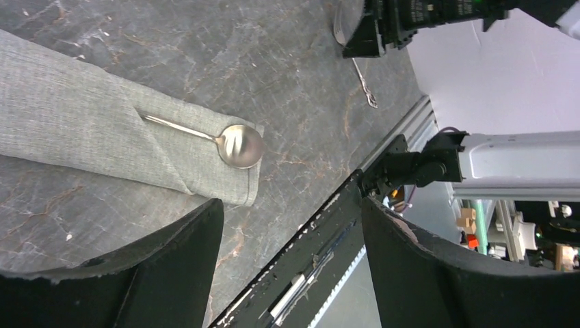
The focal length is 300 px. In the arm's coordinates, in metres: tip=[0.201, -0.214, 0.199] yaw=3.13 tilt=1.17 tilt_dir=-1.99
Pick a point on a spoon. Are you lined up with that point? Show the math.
Spoon: pixel (238, 141)
Spot straight below the gripper: (160, 202)
Gap right in the image ≈ 0.070 m
Gap up in the image ≈ 0.067 m
Image right, in the arm's axes = (cos(yaw), sin(yaw)) = (cos(3.13), sin(3.13)) = (-1.000, 0.012)
Image up, in the arm's axes = (-sin(yaw), cos(yaw)) = (-0.012, -1.000)
Move = gap right * image right + gap up * image up = 0.070 * (-1.000, 0.012) + 0.067 * (-0.012, -1.000) = (-0.071, -0.066) m
Goal = tip + move = (0.201, -0.214) + (-0.071, -0.066) = (0.130, -0.280) m
Length of the move = sqrt((-0.071)^2 + (-0.066)^2) = 0.097 m
Lined up (within 0.02 m)? 0.097 >= 0.02, so no
